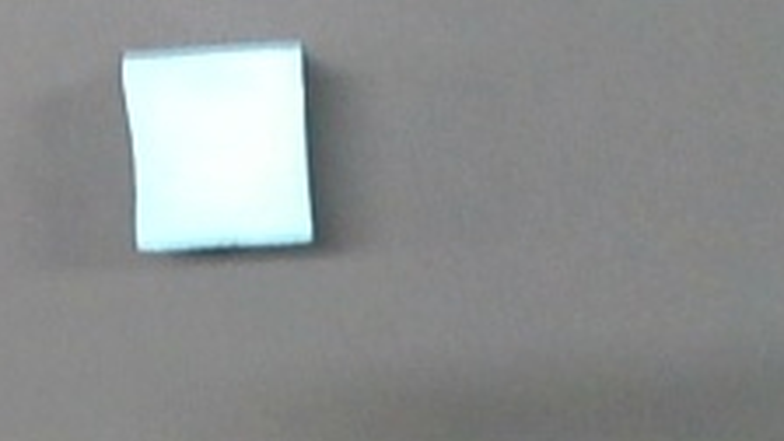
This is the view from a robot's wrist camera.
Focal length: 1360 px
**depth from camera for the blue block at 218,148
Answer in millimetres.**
444 millimetres.

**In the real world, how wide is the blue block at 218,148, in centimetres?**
5.8 centimetres.

